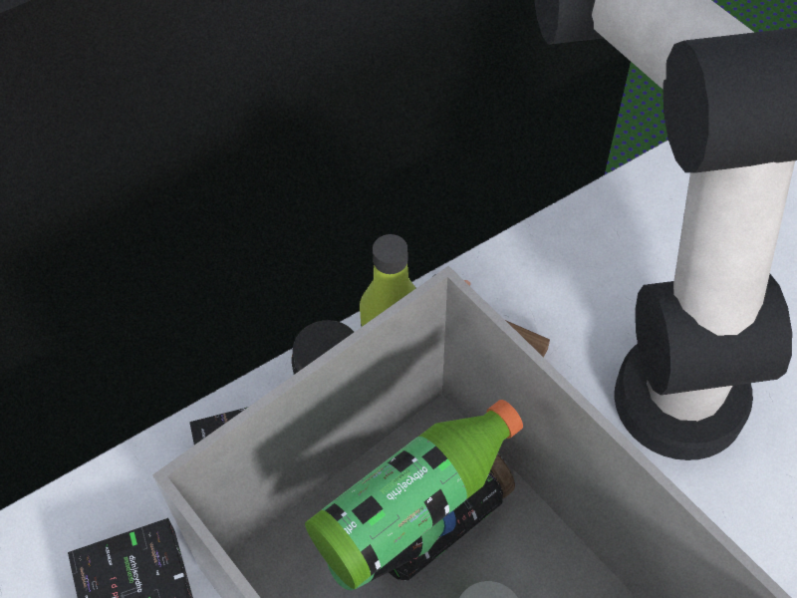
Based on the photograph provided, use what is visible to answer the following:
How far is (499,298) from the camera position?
1.180 meters

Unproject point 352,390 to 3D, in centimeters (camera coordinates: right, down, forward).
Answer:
(-4.1, 8.0, 96.0)

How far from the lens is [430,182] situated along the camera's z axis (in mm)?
1469

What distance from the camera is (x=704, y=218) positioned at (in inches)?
34.59

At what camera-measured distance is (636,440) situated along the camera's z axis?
109.0 cm

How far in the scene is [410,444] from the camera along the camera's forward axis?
87.3 cm

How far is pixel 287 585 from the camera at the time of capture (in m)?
1.013

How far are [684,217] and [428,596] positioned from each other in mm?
411

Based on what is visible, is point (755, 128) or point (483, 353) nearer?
point (755, 128)

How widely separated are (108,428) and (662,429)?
29.83 inches

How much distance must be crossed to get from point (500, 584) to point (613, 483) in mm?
152

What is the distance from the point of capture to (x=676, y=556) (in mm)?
880

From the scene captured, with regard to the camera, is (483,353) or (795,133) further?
(483,353)

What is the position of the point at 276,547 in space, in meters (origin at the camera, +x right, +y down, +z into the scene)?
(-0.115, 0.234, 1.032)

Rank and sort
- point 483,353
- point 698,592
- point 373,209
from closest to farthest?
point 698,592 → point 483,353 → point 373,209

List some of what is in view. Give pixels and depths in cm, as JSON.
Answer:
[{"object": "bottle", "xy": [409, 492], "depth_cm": 83.8}]

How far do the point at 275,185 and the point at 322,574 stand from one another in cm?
47.3

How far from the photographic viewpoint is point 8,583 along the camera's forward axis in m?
1.020
